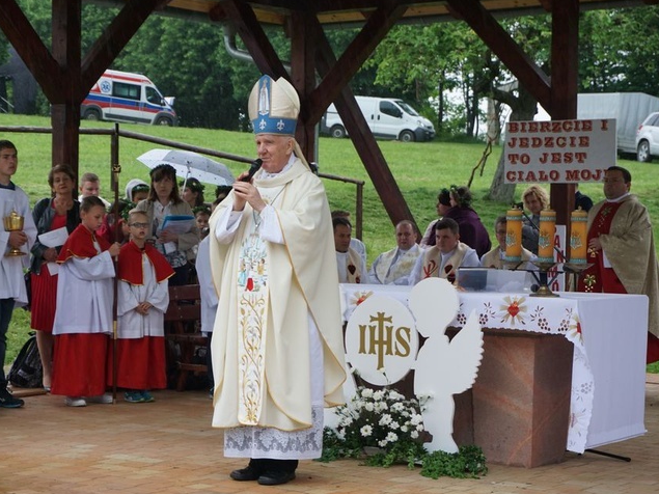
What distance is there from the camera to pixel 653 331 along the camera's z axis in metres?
10.2

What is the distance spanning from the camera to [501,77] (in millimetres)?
25407

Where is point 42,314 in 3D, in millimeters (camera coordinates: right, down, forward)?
(-2203, 521, 9609)

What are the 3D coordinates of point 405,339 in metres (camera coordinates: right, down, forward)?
(0.44, 0.53, 7.24)

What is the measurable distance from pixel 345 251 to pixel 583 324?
4.09 meters

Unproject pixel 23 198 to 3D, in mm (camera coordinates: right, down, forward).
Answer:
(-2253, -355, 9224)

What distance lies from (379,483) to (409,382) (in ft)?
4.17

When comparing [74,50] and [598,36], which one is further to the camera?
[598,36]

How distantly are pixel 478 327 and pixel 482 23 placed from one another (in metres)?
5.29

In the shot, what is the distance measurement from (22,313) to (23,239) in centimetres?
679

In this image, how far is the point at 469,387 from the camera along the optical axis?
6956 mm

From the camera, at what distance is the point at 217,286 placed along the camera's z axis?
6926mm

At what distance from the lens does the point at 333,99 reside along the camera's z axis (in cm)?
1262

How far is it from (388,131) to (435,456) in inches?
1130

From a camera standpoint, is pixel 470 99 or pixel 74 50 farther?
pixel 470 99

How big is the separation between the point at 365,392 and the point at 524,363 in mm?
909

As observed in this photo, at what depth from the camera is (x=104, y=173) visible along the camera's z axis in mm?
24526

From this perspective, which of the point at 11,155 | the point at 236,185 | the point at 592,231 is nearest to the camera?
the point at 236,185

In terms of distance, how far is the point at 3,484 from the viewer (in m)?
6.28

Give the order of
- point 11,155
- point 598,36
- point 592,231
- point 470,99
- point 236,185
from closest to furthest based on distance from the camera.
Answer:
point 236,185
point 11,155
point 592,231
point 598,36
point 470,99

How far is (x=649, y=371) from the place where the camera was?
13.6 meters

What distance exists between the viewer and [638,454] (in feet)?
25.2

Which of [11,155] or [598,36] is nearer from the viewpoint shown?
[11,155]
